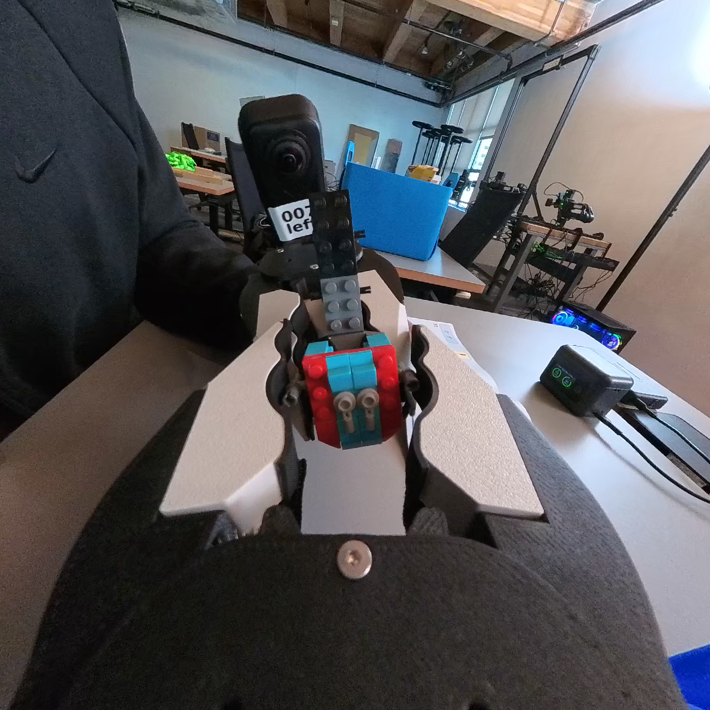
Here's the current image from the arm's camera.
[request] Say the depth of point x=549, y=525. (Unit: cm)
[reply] Around 6.0 cm
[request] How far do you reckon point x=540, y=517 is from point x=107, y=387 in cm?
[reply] Around 29.8 cm
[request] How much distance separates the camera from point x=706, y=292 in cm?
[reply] Around 205.0 cm
